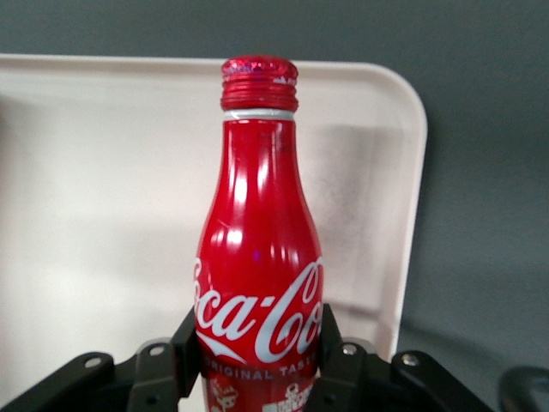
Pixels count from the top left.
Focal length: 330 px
Operator: Can you see the tray?
Robot: Yes
Operator: What depth does the camera see the bottle at, in inches? Number only.
Robot: 4.2
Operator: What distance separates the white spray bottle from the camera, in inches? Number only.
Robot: White spray bottle not found
